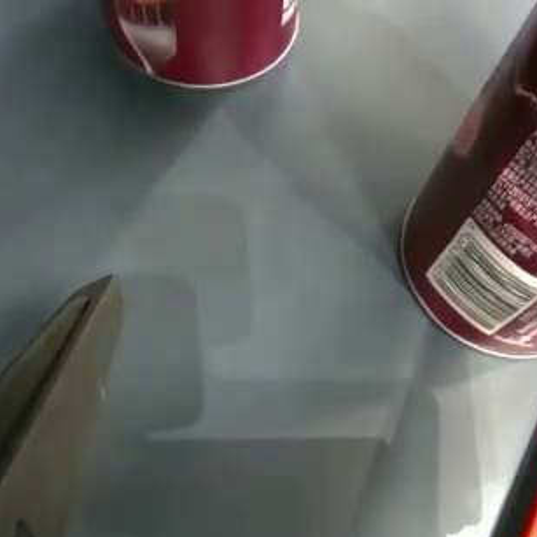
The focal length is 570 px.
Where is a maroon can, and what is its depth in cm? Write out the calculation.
Position in the image: (198, 42)
Opposite edges: (116, 43), (292, 43)
Size in the image = 292 − 116 = 176 px
True size ≈ 5.2 cm
Distance = focal length × true size / size in the image = 570 × 5.2 / 176 = 16.8 cm
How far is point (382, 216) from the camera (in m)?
0.171
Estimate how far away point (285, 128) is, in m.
0.178
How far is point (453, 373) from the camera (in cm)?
15.8
